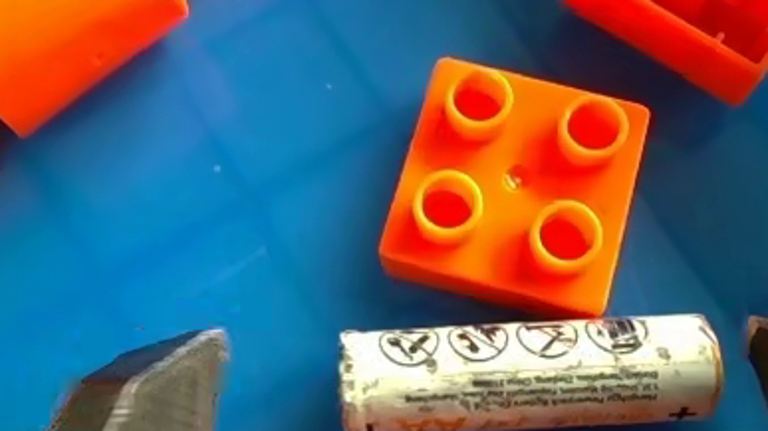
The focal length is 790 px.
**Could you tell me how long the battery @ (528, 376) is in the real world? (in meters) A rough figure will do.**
It comes to about 0.05 meters.

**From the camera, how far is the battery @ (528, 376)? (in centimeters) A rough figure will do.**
The depth is 10 centimeters.

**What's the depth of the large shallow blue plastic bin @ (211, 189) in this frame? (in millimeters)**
Estimated at 123 millimeters.

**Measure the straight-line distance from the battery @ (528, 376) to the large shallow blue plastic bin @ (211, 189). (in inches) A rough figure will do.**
Just about 2 inches.

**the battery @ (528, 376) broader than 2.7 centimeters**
no

